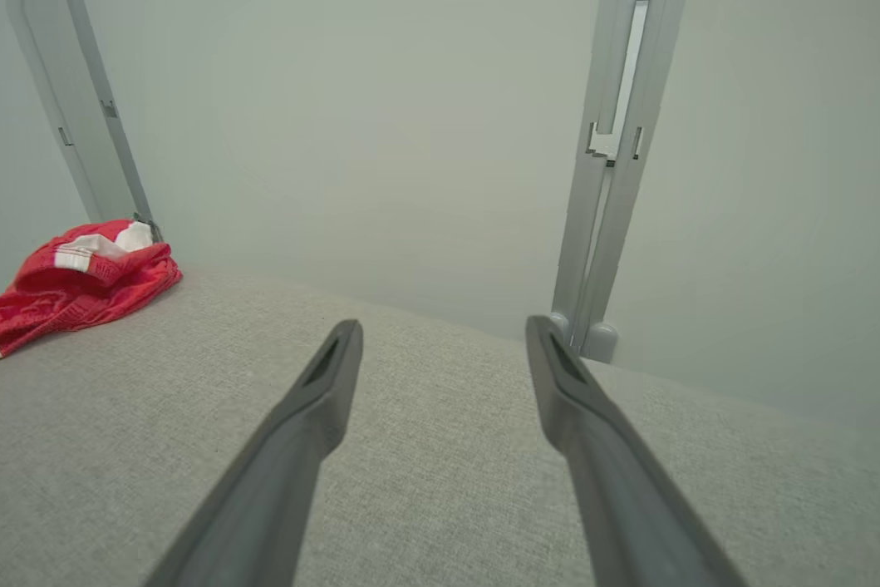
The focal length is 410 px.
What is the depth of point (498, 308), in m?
0.652
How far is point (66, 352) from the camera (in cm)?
31.4
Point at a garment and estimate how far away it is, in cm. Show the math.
Location: (60, 288)
Edge pixels: (37, 250), (67, 331)
Apparent size = √((67 - 37)² + (331 - 250)²) = 86 px
True size ≈ 7.0 cm
Depth = focal length × true size / apparent size = 410 × 7.0 / 86 = 33.4 cm
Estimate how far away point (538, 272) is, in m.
0.593
